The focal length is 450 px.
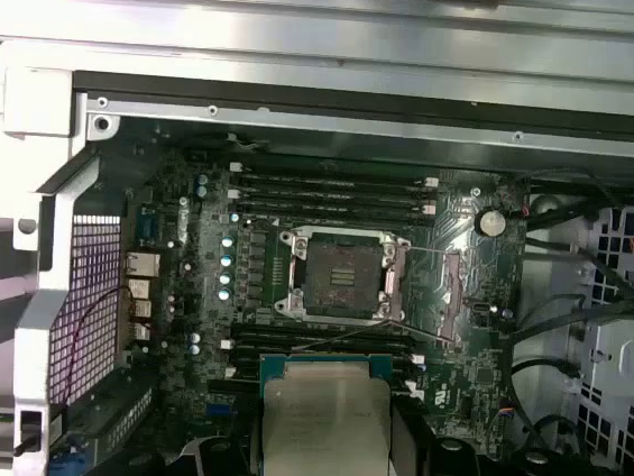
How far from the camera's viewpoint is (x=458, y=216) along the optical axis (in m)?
0.358

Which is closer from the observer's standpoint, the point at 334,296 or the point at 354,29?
the point at 354,29

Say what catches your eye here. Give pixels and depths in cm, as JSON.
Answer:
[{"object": "cpu", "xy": [323, 435], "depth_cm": 14.6}]

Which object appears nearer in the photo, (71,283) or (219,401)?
(71,283)

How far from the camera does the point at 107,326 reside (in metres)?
0.301

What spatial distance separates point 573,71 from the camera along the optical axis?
0.662 feet

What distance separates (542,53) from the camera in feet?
0.658

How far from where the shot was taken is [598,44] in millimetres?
201

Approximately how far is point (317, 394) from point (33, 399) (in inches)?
5.73

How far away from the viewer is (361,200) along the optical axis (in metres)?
0.353

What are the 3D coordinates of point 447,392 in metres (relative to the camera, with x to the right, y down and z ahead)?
(0.106, 0.126, 0.365)

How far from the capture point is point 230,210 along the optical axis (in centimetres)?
33.3

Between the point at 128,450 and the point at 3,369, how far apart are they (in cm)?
34.0

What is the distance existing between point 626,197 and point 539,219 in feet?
0.203

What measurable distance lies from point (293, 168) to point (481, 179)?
15.0 cm

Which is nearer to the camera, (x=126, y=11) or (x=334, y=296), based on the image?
(x=126, y=11)

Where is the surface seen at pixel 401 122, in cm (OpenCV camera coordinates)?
(3.8, -5.2, 20.3)

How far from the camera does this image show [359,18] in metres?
0.197
